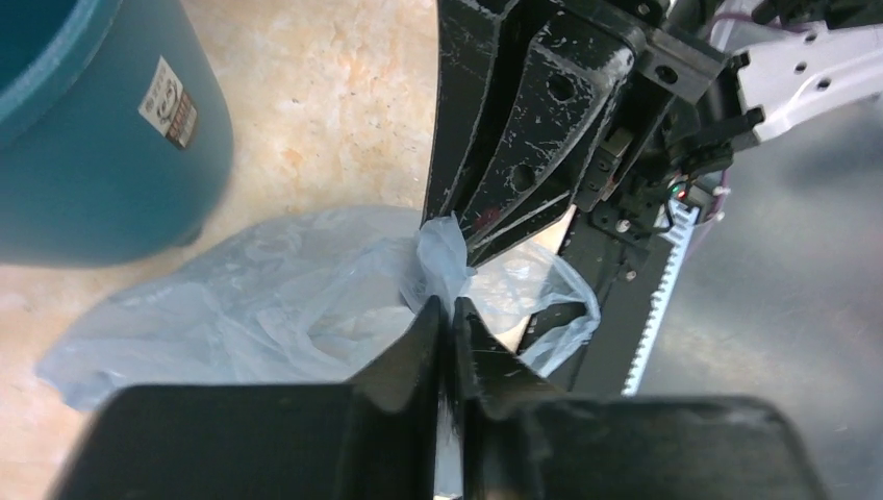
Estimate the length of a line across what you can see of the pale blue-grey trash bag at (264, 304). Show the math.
Real size ≈ 43.3 cm
Edge pixels: (80, 318), (584, 281)
Size in pixels = sqrt((584 - 80)^2 + (318 - 281)^2) = 505 px
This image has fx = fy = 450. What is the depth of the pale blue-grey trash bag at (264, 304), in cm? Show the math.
Distance = focal length * real size / size in pixels = 450 * 43.3 / 505 = 38.6 cm
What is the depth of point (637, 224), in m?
0.474
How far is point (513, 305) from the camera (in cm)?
44.1
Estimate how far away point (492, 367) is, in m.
0.088
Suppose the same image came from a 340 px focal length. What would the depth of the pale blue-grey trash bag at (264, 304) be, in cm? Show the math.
Distance = focal length * real size / size in pixels = 340 * 43.3 / 505 = 29.2 cm
